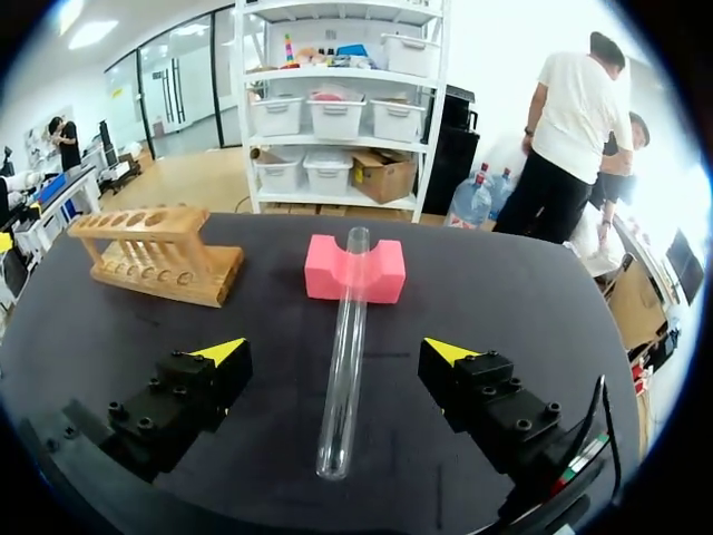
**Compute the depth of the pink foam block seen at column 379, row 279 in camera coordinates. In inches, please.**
7.2 in

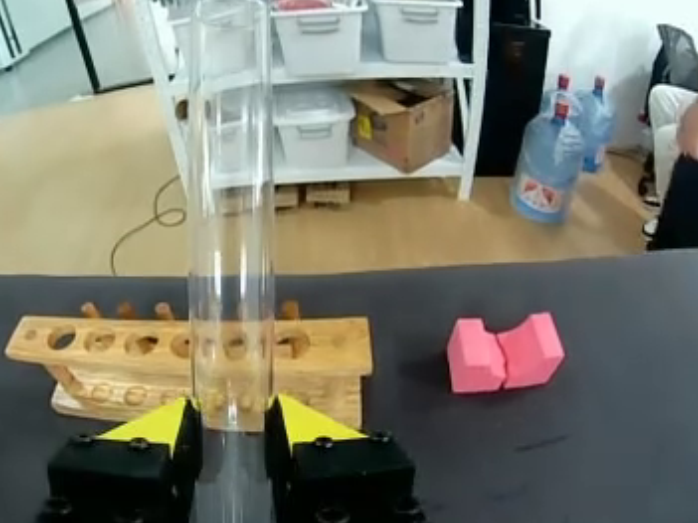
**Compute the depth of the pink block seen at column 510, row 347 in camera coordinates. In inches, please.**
12.1 in

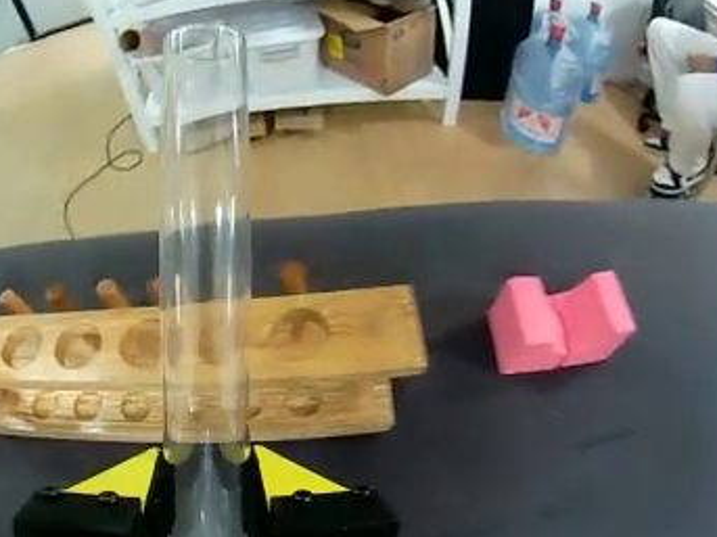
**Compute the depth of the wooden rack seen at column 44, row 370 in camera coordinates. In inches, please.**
5.5 in

